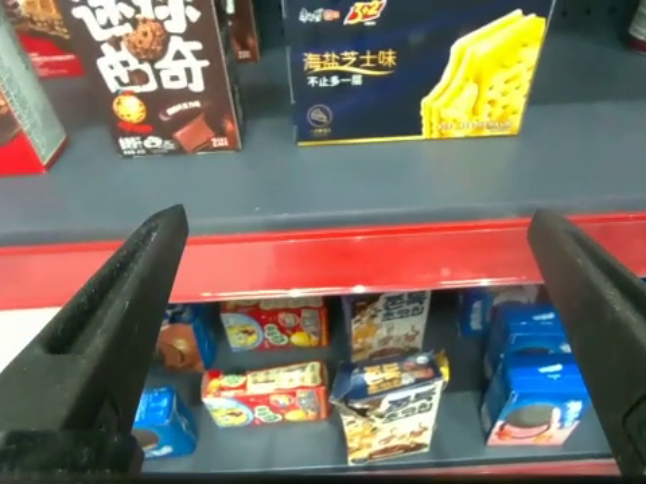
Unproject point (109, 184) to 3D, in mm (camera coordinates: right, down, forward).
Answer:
(-134, -36, 274)

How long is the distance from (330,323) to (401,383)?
20.1cm

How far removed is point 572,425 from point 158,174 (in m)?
0.515

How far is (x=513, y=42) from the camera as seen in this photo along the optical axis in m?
0.258

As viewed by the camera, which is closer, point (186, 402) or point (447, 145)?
point (447, 145)

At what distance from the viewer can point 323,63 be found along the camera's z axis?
268mm

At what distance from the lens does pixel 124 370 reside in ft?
0.284

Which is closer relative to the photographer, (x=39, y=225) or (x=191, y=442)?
(x=39, y=225)

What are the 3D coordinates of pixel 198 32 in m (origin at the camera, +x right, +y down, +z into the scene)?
(-0.067, -0.112, 0.235)

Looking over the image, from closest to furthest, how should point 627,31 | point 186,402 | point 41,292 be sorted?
point 41,292 → point 627,31 → point 186,402

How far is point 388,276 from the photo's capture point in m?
0.246

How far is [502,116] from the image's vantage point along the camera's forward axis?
11.53 inches

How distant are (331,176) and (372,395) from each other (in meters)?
0.237

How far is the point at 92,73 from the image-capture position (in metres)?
0.247

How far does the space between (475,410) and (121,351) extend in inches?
21.82

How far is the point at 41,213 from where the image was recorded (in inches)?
10.14

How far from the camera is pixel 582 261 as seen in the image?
10.3cm
